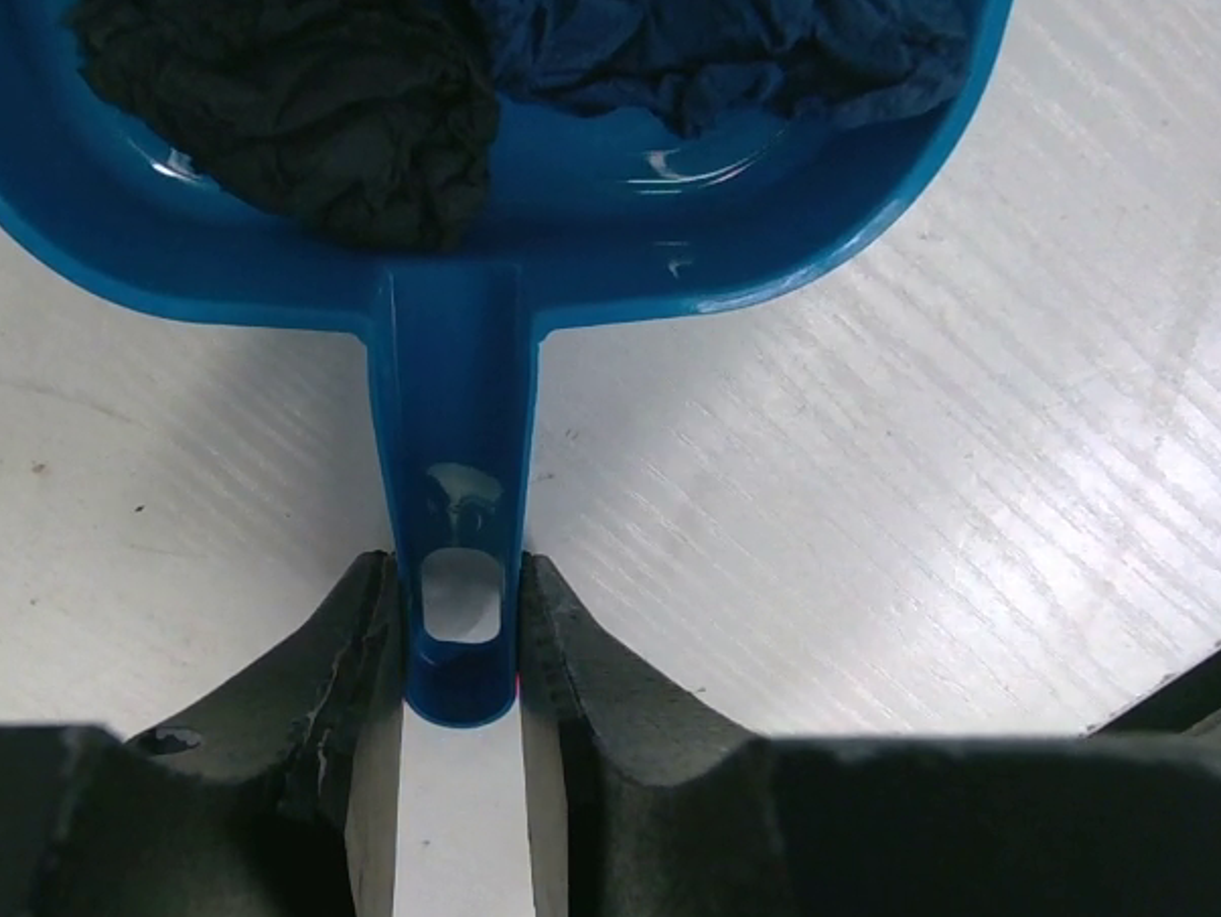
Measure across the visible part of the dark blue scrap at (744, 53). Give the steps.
Physical span ≈ 5.3 cm
Edge pixels: (487, 53), (968, 53)
Span in pixels = 968 − 487 = 481 px
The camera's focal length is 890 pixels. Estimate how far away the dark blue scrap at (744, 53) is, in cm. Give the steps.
Depth = focal length × physical span ÷ span in pixels = 890 × 5.3 ÷ 481 = 9.8 cm
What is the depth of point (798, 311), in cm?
12.9
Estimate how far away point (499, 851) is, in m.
0.177
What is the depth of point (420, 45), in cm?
9.9
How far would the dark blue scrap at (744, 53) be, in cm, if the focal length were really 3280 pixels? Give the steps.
Depth = focal length × physical span ÷ span in pixels = 3280 × 5.3 ÷ 481 = 36.1 cm
